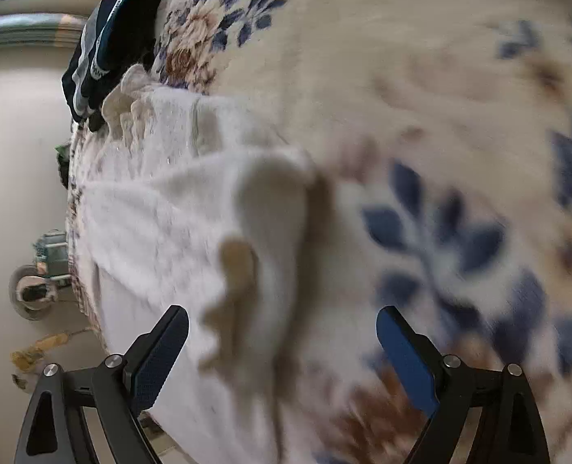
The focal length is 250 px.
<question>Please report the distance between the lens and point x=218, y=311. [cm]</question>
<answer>approx. 15.0 centimeters</answer>
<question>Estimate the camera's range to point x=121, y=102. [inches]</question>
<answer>approx. 11.0 inches</answer>
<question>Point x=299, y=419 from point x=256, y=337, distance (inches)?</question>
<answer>approx. 3.6 inches</answer>
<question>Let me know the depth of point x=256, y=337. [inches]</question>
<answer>approx. 6.3 inches</answer>
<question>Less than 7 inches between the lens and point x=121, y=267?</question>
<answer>no</answer>
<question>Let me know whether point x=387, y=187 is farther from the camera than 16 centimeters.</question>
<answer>no</answer>
